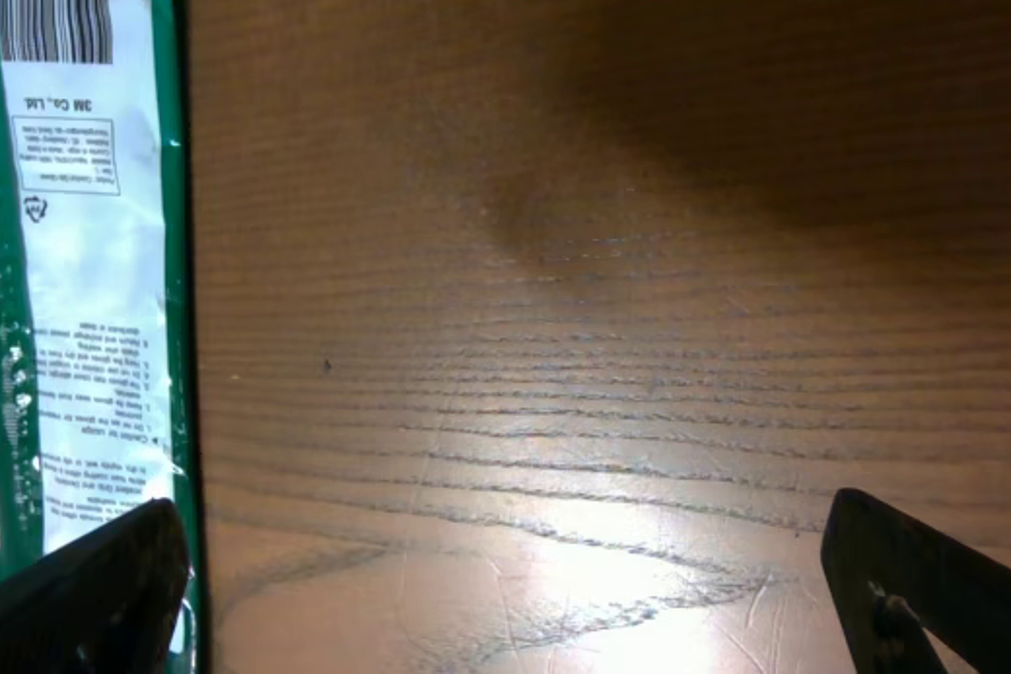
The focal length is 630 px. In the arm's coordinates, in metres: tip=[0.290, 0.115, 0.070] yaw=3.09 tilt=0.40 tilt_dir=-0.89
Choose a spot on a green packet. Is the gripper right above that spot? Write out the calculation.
Green packet: at (35, 346)
Spot straight below the gripper: (577, 411)
Gap right in the picture ≈ -0.176 m
Gap up in the picture ≈ 0.012 m
Picture right, in the arm's axes = (cos(yaw), sin(yaw)) = (cos(3.09), sin(3.09)) = (-0.999, 0.052)
Picture up, in the arm's axes = (-sin(yaw), cos(yaw)) = (-0.052, -0.999)
Move = gap right × picture right + gap up × picture up = -0.176 × (-0.999, 0.052) + 0.012 × (-0.052, -0.999) = (0.175, -0.021) m
Goal = tip + move = (0.290, 0.115) + (0.175, -0.021) = (0.465, 0.094) m
Length of the move = √(0.175² + (-0.021)²) = 0.176 m
Lined up (within 0.02 m)? 0.176 ≥ 0.02, so no
